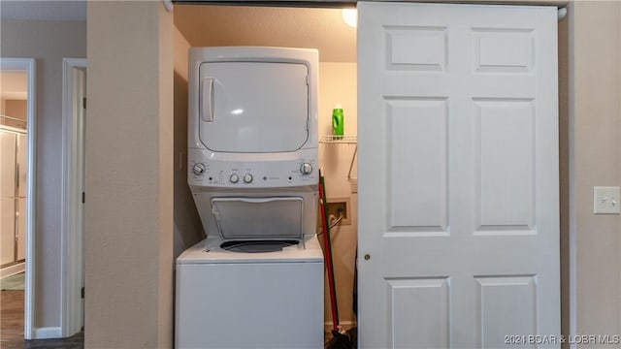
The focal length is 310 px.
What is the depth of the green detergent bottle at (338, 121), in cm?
235.5
